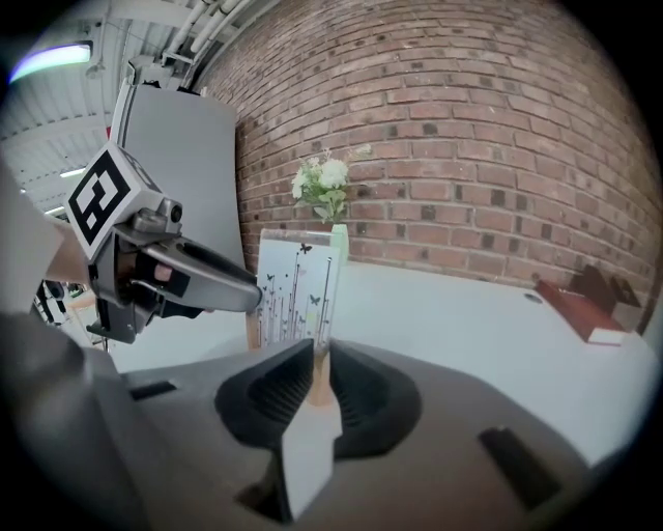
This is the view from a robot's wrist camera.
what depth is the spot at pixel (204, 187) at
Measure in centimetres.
roughly 52cm
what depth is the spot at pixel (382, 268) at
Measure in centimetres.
roughly 45cm
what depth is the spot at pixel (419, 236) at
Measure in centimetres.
roughly 40cm
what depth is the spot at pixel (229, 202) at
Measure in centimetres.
roughly 64cm
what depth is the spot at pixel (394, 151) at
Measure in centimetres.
roughly 36cm
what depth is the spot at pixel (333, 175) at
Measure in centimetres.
roughly 37cm
